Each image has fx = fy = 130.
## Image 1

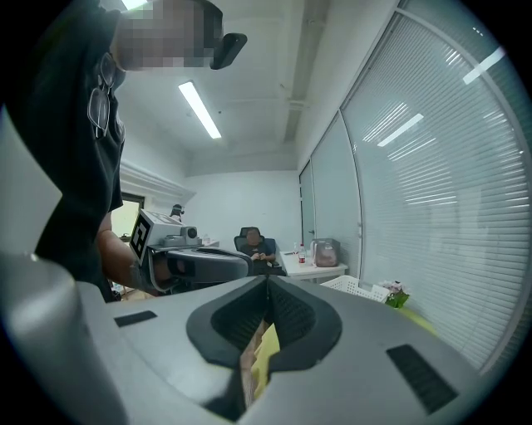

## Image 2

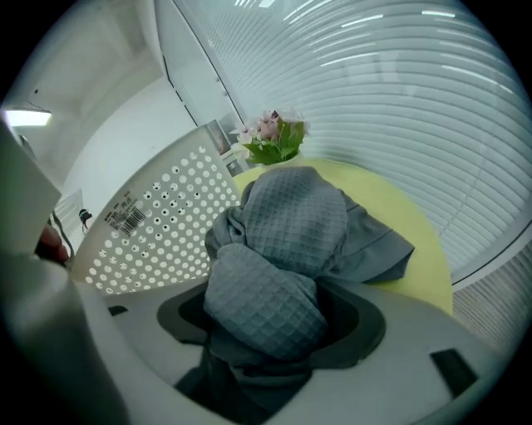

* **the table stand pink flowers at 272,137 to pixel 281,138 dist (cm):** 2
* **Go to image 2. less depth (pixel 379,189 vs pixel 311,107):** pixel 379,189
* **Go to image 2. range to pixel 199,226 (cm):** 19
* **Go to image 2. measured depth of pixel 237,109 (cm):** 59
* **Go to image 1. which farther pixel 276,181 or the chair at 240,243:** pixel 276,181
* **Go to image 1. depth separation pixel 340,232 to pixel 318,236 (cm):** 62
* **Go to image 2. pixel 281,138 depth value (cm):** 26
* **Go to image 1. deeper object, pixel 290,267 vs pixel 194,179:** pixel 194,179
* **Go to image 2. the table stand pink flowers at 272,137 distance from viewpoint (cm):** 27
